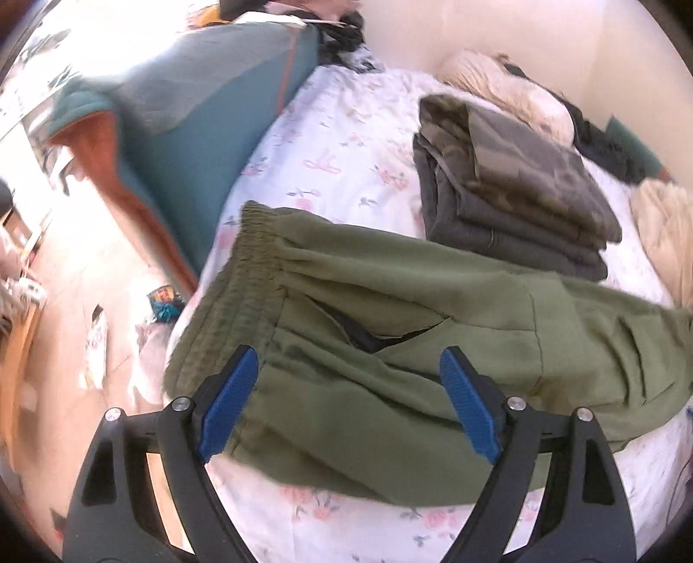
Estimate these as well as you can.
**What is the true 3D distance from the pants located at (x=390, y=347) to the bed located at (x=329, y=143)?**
Around 30 cm.

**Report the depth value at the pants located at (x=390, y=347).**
It's roughly 18 cm from the lens.

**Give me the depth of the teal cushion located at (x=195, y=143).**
Close to 15 cm.

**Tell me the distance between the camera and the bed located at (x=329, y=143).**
The bed located at (x=329, y=143) sits about 35 cm away.

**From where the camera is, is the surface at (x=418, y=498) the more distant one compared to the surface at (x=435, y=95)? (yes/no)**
No.

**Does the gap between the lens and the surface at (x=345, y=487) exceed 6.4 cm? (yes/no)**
Yes.

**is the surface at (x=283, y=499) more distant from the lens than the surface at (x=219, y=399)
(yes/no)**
Yes.

